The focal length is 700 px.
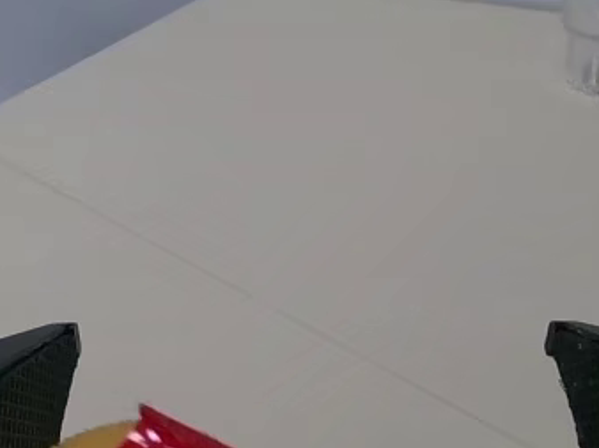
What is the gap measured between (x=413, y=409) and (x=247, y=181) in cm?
21.7

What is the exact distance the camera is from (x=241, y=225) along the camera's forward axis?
433mm

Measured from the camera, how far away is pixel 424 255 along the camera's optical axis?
384 millimetres

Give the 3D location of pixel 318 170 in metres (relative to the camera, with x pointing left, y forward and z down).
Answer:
(-0.011, 0.467, -0.034)

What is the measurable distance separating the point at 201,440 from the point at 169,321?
0.31 meters

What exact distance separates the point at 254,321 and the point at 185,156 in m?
0.19

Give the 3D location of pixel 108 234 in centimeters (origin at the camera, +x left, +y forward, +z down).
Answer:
(12.4, 44.8, 0.7)

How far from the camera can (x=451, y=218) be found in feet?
1.33

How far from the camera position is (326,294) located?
0.37 metres

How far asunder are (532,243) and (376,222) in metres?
0.09

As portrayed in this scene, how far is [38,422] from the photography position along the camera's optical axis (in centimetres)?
7.8

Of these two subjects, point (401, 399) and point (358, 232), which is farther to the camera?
point (358, 232)

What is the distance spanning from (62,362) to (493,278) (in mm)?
299

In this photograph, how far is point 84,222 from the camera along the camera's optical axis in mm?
464

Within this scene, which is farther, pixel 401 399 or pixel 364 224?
pixel 364 224

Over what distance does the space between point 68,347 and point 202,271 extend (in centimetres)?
31.0

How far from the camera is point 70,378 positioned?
0.312 ft

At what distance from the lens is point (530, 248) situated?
0.38 metres

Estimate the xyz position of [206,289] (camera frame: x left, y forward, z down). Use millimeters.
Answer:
(52, 389, 37)

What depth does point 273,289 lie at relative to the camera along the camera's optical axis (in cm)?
38.1
